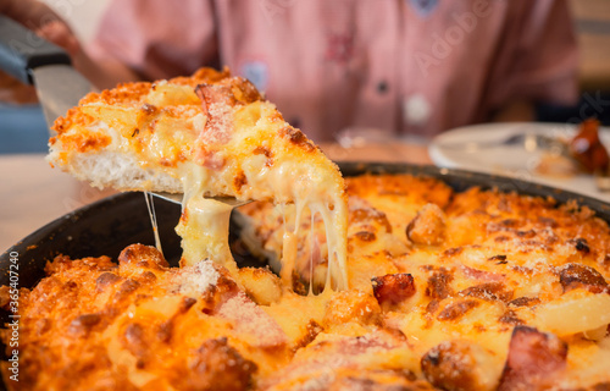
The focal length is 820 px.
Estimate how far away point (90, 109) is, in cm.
34.5
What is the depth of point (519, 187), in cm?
43.0
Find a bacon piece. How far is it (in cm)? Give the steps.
Pixel: (253, 321)
Opposite edges: (226, 301), (283, 343)
Span in the image = √((283 - 226)² + (343 - 301)²) = 71 px
Physical span ≈ 2.7 cm
Distance = focal length · physical span / span in the image = 820 · 2.7 / 71 = 31.2 cm
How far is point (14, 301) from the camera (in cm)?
31.6
